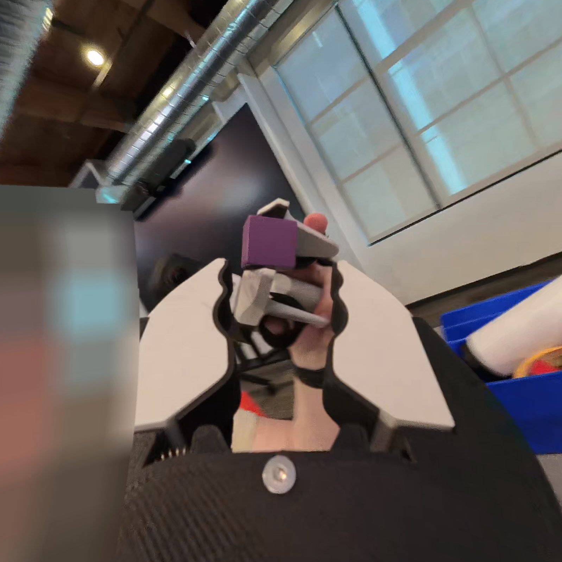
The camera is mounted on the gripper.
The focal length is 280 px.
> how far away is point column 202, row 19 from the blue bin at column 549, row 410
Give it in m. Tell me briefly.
Around 3.48 m, point to point.
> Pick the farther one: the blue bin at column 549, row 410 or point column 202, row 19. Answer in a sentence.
My answer is point column 202, row 19.
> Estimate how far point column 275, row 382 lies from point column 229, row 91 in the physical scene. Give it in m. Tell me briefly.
Approximately 2.93 m.
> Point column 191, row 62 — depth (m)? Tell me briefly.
2.31 m, roughly.
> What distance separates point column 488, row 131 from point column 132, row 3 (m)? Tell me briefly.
Looks like 2.85 m.
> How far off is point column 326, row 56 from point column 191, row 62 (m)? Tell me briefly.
Around 1.22 m.
